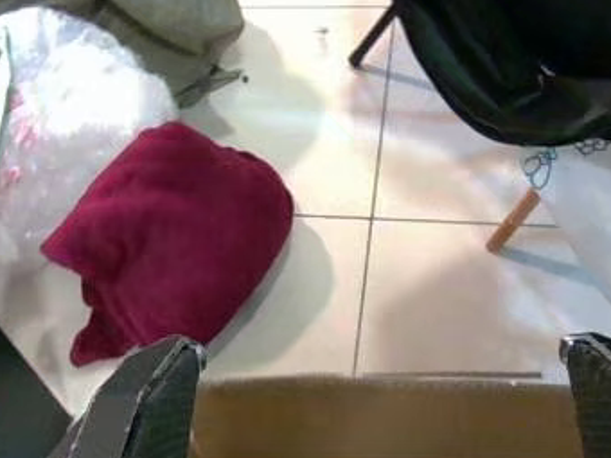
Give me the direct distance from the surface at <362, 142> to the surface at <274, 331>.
Looks like 36.8 cm.
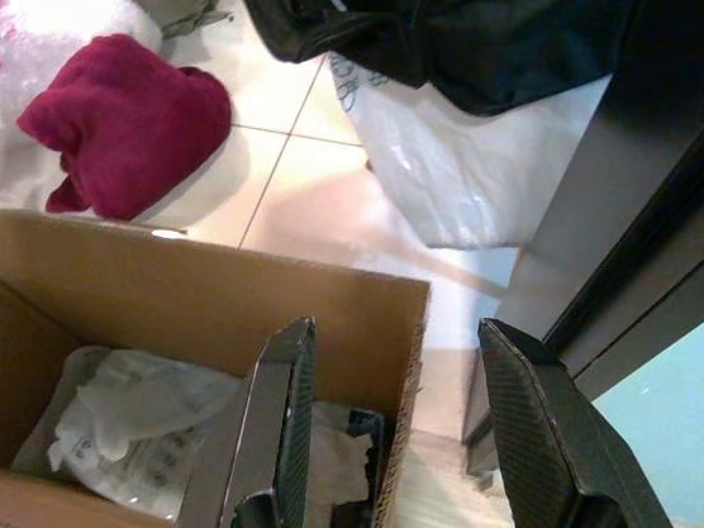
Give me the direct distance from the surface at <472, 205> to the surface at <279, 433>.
Looks like 52.9 cm.
